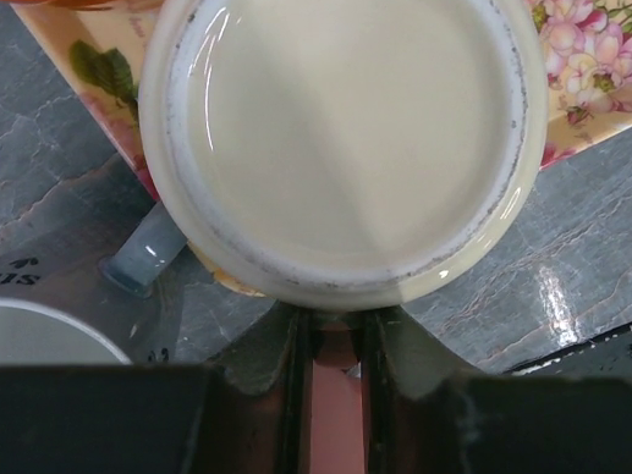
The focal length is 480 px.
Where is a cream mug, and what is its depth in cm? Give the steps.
Location: (345, 89)
Edges: (141, 117), (545, 117)
Apparent size = 545 − 141 = 404 px
Physical size ≈ 7.8 cm
Depth = focal length × physical size / apparent size = 480 × 7.8 / 404 = 9.3 cm
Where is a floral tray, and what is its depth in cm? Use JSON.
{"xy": [627, 4], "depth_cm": 17.5}
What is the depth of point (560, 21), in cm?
17.6
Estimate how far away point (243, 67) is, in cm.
9.0
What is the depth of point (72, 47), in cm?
16.2
